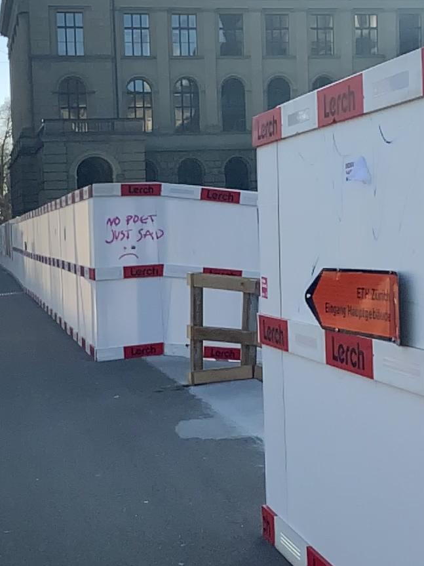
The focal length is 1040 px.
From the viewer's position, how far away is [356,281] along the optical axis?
3885mm

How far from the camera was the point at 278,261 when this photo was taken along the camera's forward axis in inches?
190

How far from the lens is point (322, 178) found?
14.7ft

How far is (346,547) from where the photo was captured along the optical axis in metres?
4.26

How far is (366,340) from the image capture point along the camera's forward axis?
3.83m

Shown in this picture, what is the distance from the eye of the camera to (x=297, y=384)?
4763 mm
